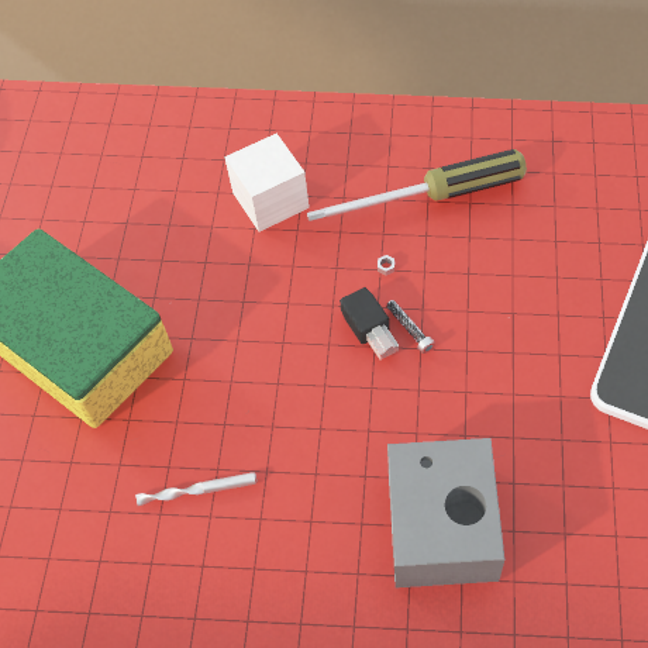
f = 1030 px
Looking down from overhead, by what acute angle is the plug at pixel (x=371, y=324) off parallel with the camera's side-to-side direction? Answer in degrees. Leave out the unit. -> 61
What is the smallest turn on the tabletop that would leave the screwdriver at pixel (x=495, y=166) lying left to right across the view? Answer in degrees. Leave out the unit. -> 15
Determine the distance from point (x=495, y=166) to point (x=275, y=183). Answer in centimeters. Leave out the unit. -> 13
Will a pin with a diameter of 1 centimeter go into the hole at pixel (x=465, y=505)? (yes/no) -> yes
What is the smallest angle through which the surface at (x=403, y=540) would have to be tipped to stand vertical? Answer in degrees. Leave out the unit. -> 90
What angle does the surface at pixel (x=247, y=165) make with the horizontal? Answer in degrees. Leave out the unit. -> 0
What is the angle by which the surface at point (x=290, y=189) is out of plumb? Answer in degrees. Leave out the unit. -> 0
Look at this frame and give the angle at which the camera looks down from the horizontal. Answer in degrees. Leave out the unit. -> 59
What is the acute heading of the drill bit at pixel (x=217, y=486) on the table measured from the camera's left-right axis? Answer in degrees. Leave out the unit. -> 9
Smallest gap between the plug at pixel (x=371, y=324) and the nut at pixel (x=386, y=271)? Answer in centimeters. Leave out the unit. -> 2
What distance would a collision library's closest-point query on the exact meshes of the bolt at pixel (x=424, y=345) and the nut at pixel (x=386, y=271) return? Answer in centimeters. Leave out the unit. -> 2
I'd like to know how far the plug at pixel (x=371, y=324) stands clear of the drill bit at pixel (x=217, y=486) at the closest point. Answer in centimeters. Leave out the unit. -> 9
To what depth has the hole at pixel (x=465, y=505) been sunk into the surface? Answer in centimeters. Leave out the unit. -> 2
